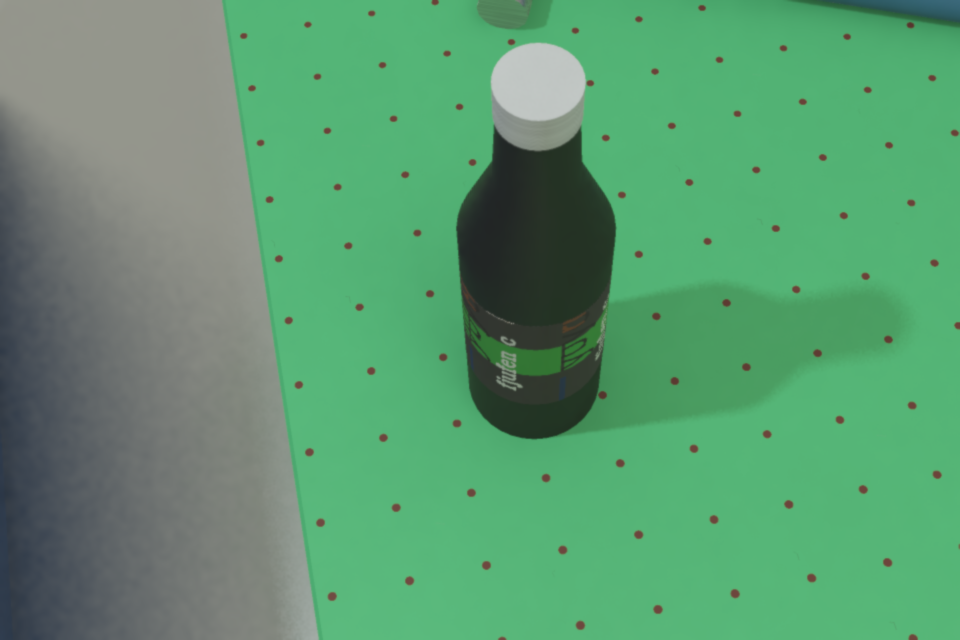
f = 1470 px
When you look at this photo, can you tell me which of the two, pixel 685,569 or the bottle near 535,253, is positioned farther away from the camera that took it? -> Pixel 685,569
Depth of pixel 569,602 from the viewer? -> About 62.8 centimeters
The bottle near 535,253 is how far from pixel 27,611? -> About 89.7 centimeters
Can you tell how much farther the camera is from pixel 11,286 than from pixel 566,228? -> About 89.6 centimeters
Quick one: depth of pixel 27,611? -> About 127.1 centimeters
